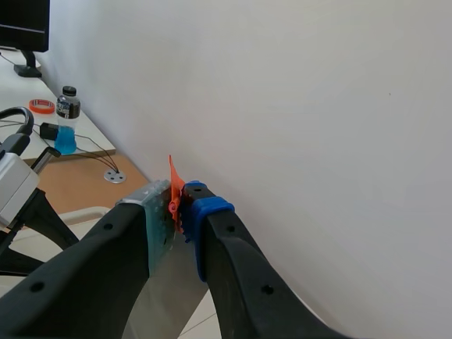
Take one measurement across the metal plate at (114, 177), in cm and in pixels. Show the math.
Physical size ~ 6.9 cm
Edges: (105, 174), (125, 178)
Apparent size = sqrt((125 - 105)**2 + (178 - 174)**2) = 20 px
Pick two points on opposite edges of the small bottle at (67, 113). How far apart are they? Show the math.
Physical size ~ 22.7 cm
Edges: (66, 154), (69, 86)
Apparent size = sqrt((69 - 66)**2 + (154 - 86)**2) = 68 px
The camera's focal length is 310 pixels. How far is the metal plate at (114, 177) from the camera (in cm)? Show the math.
Distance = focal length * physical size / apparent size = 310 * 6.9 / 20 = 107.0 cm
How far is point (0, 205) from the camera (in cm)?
18.3
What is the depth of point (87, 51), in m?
1.196
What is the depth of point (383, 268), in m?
0.572
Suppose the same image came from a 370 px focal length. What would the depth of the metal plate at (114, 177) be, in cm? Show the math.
Distance = focal length * physical size / apparent size = 370 * 6.9 / 20 = 127.7 cm
